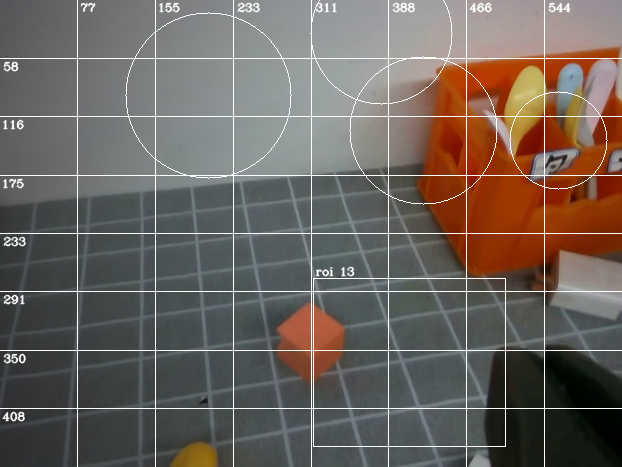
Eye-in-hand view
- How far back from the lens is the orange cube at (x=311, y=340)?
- It's about 43.2 cm away.
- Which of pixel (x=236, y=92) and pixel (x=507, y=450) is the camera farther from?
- Farther: pixel (x=236, y=92)
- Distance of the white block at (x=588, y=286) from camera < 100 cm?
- Yep.
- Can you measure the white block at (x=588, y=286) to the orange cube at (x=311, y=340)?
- 23.9 cm
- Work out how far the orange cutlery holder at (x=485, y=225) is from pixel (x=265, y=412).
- Looks like 23.3 cm.
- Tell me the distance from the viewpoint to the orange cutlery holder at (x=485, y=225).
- Maybe 48.8 cm.
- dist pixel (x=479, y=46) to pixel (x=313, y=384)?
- Estimated: 35.2 cm.
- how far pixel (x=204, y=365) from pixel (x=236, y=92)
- Approximately 25.2 cm.
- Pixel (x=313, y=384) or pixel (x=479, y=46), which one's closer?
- pixel (x=313, y=384)
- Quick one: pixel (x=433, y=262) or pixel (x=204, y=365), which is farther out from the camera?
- Pixel (x=433, y=262) is deeper.
